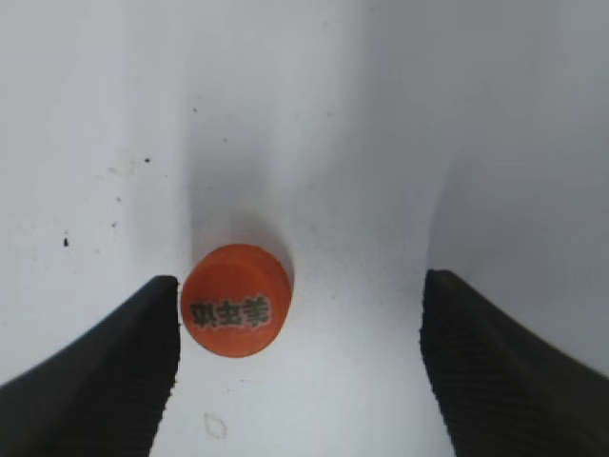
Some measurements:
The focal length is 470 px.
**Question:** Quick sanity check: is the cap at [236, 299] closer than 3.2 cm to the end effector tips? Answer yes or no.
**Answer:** yes

